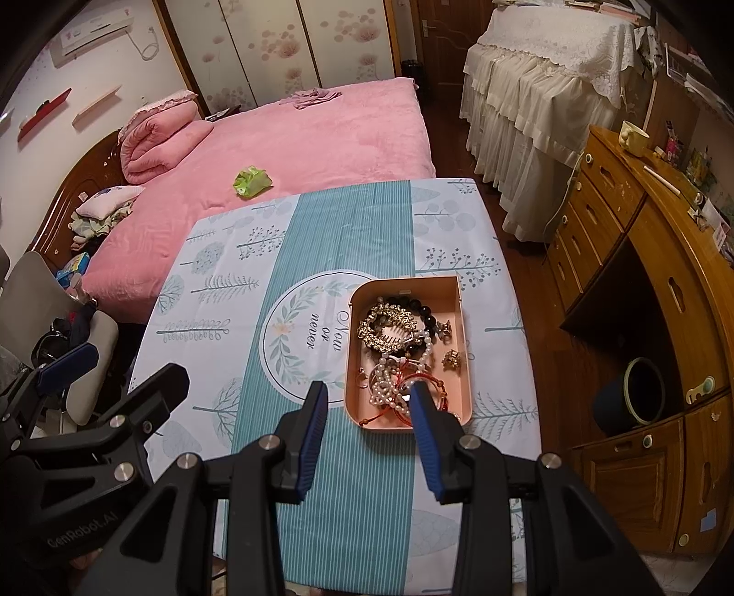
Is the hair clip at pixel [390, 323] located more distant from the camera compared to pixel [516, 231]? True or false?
false
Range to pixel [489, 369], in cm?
The camera is 31.1 cm from pixel [489, 369].
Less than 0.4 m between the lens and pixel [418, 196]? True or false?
false
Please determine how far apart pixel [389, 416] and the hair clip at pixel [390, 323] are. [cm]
About 11.8 cm.
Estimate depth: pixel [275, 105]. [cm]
It's 152.1 cm away.
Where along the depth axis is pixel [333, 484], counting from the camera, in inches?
It's 10.7 in away.
